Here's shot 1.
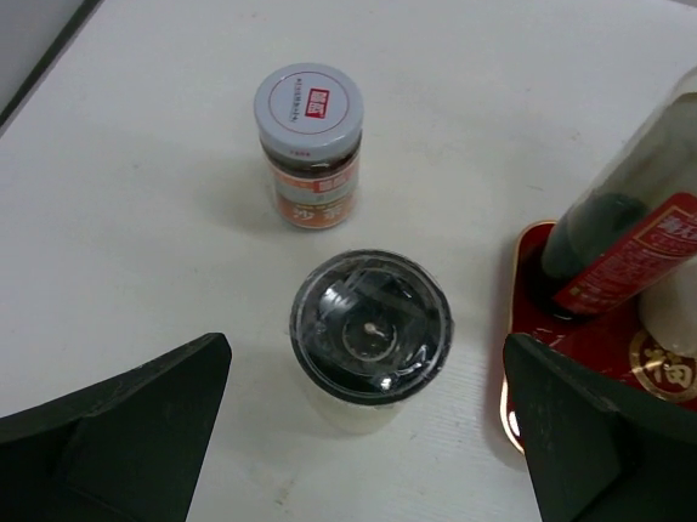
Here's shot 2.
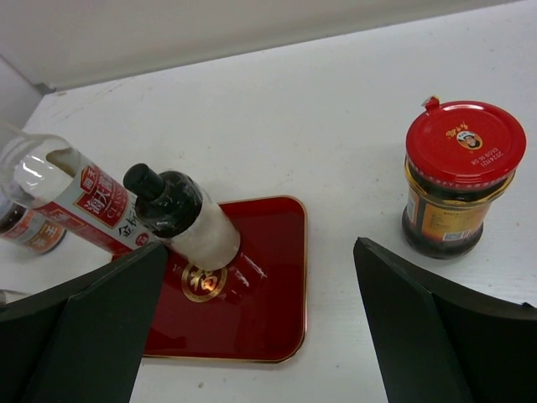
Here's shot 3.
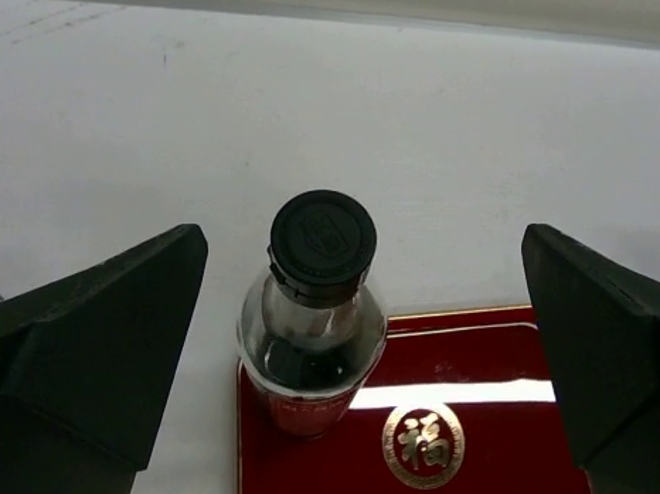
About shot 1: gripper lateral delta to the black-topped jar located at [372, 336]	0.2 cm to the right
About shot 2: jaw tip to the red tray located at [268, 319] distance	19.0 cm
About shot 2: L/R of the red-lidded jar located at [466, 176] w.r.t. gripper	right
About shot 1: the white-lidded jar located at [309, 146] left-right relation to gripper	left
